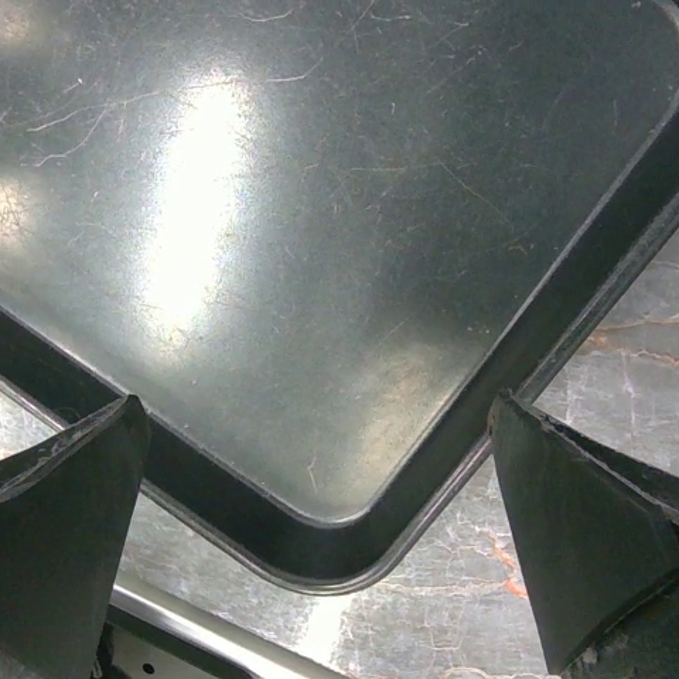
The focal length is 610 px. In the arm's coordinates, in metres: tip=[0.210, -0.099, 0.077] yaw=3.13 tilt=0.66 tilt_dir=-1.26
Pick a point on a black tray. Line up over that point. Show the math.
Black tray: at (290, 215)
Where the gripper would land: (369, 336)
Offset right in the image ≈ -0.028 m
Offset up in the image ≈ 0.042 m
Image right, in the arm's axes = (cos(yaw), sin(yaw)) = (cos(3.13), sin(3.13)) = (-1.000, 0.012)
Image up, in the arm's axes = (-sin(yaw), cos(yaw)) = (-0.012, -1.000)
Move = offset right · image right + offset up · image up = -0.028 · (-1.000, 0.012) + 0.042 · (-0.012, -1.000) = (0.027, -0.042) m
Target = tip + move = (0.210, -0.099) + (0.027, -0.042) = (0.237, -0.141) m
Length of the move = √(0.027² + (-0.042)²) = 0.050 m
Lined up to begin with (within 0.02 m)? 0.050 ≥ 0.02, so no
